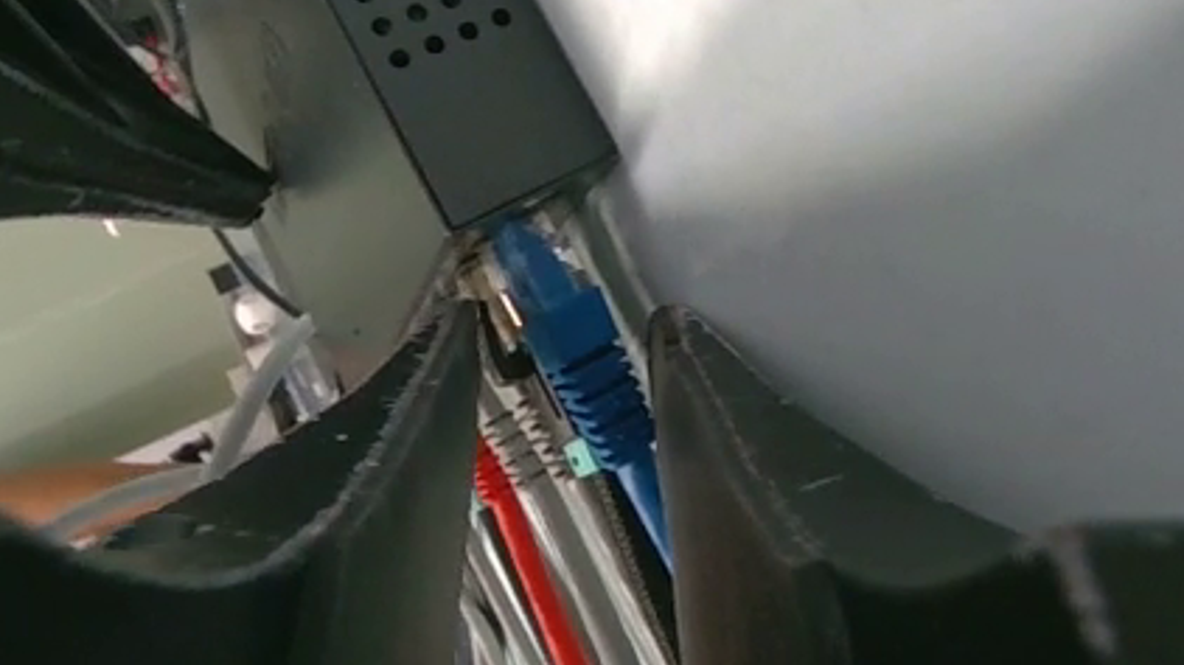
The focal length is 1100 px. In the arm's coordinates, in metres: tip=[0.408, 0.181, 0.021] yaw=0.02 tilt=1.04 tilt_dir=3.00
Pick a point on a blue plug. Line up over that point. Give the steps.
Blue plug: pixel (582, 371)
Where the gripper would land: (570, 319)
Gap right in the picture ≈ 0.010 m
Gap up in the picture ≈ 0.003 m
Picture right, in the arm's axes = (cos(yaw), sin(yaw)) = (cos(0.02), sin(0.02)) = (1.000, 0.020)
Picture up, in the arm's axes = (-sin(yaw), cos(yaw)) = (-0.020, 1.000)
Move = gap right · picture right + gap up · picture up = 0.010 · (1.000, 0.020) + 0.003 · (-0.020, 1.000) = (0.010, 0.003) m
Goal = tip + move = (0.408, 0.181) + (0.010, 0.003) = (0.418, 0.184) m
Distance to move = √(0.010² + 0.003²) = 0.010 m
Lined up already (within 0.02 m)? 0.010 < 0.02, so yes
